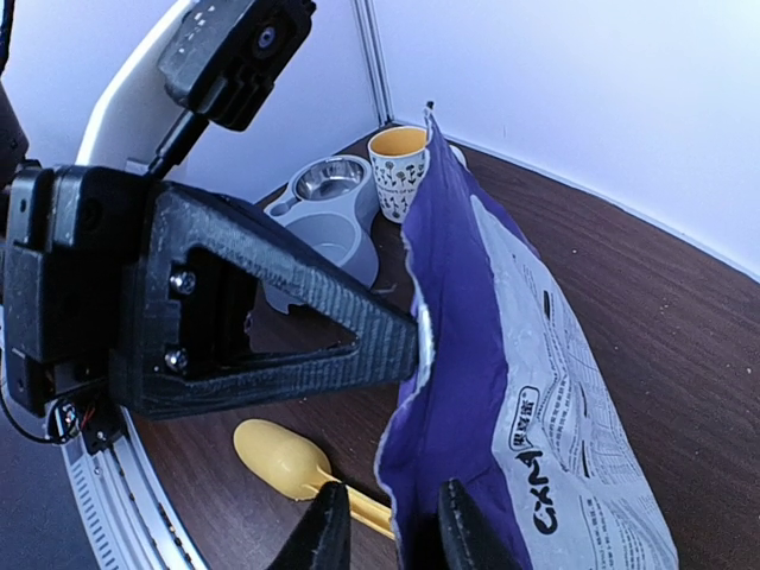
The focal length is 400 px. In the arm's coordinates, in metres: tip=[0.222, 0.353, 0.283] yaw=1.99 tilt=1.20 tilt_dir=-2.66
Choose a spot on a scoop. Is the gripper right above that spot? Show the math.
Scoop: pixel (283, 457)
Where the gripper would land: (392, 498)
Error right in the picture ≈ -0.137 m
Error up in the picture ≈ 0.098 m
Picture right, in the arm's axes = (cos(yaw), sin(yaw)) = (cos(1.99), sin(1.99)) = (-0.407, 0.913)
Picture up, in the arm's axes = (-sin(yaw), cos(yaw)) = (-0.913, -0.407)
Move = error right × picture right + error up × picture up = -0.137 × (-0.407, 0.913) + 0.098 × (-0.913, -0.407) = (-0.034, -0.165) m
Target = tip + move = (0.222, 0.353) + (-0.034, -0.165) = (0.188, 0.188) m
Distance to move = √((-0.034)² + (-0.165)²) = 0.168 m
Lined up (within 0.02 m)? 0.168 ≥ 0.02, so no
